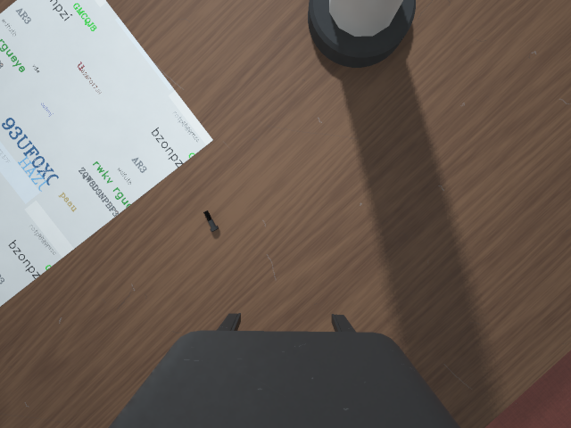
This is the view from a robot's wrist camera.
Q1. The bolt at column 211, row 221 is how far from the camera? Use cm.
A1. 25.0 cm

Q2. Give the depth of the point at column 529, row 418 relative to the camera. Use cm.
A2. 91.8 cm

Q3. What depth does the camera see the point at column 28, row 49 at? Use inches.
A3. 10.0 in

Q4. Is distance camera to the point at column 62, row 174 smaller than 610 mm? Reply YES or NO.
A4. YES

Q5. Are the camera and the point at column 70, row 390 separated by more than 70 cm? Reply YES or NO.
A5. NO

